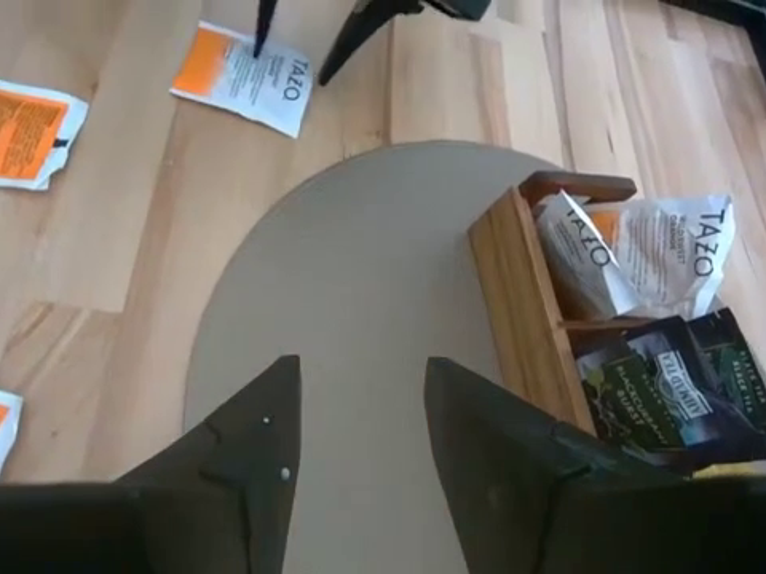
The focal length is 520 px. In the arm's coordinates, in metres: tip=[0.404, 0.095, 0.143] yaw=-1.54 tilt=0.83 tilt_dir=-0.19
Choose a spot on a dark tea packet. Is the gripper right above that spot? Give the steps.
Dark tea packet: at (717, 334)
Going straight down, the gripper lands at: (268, 465)
Gap right in the image ≈ 0.201 m
Gap up in the image ≈ 0.056 m
Image right, in the arm's axes = (cos(yaw), sin(yaw)) = (cos(-1.54), sin(-1.54)) = (0.031, -1.000)
Image up, in the arm's axes = (-sin(yaw), cos(yaw)) = (1.000, 0.031)
Move = gap right × image right + gap up × image up = 0.201 × (0.031, -1.000) + 0.056 × (1.000, 0.031) = (0.062, -0.199) m
Target = tip + move = (0.404, 0.095) + (0.062, -0.199) = (0.466, -0.104) m
Length of the move = √(0.062² + (-0.199)²) = 0.208 m
Lined up (within 0.02 m)? 0.208 ≥ 0.02, so no
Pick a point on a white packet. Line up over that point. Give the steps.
White packet: at (259, 88)
Going straight down, the gripper lands at: (268, 465)
Gap right in the image ≈ -0.018 m
Gap up in the image ≈ 0.225 m
Image right, in the arm's axes = (cos(yaw), sin(yaw)) = (cos(-1.54), sin(-1.54)) = (0.031, -1.000)
Image up, in the arm's axes = (-sin(yaw), cos(yaw)) = (1.000, 0.031)
Move = gap right × image right + gap up × image up = -0.018 × (0.031, -1.000) + 0.225 × (1.000, 0.031) = (0.224, 0.025) m
Target = tip + move = (0.404, 0.095) + (0.224, 0.025) = (0.628, 0.120) m
Length of the move = √(0.224² + 0.025²) = 0.225 m
Lined up to begin with (within 0.02 m)? 0.225 ≥ 0.02, so no
